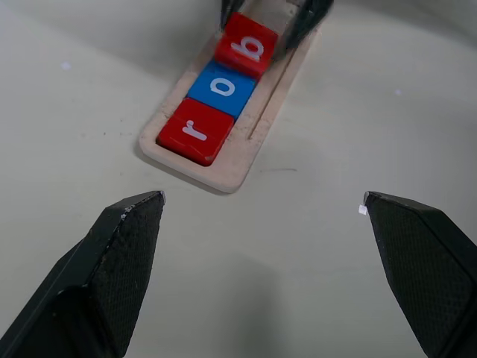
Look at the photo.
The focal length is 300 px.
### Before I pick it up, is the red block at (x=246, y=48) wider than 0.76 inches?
Yes.

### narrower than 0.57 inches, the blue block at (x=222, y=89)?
No.

